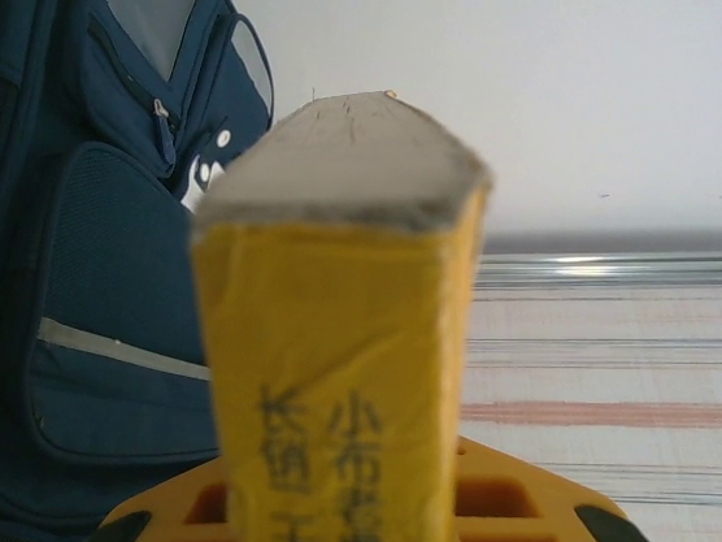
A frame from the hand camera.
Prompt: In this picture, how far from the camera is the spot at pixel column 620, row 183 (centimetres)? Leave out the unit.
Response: 76.4

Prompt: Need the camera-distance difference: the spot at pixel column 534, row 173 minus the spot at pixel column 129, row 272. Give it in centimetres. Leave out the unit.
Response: 49.1

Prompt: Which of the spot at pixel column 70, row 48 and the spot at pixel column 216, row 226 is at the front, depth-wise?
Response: spot at pixel column 216, row 226

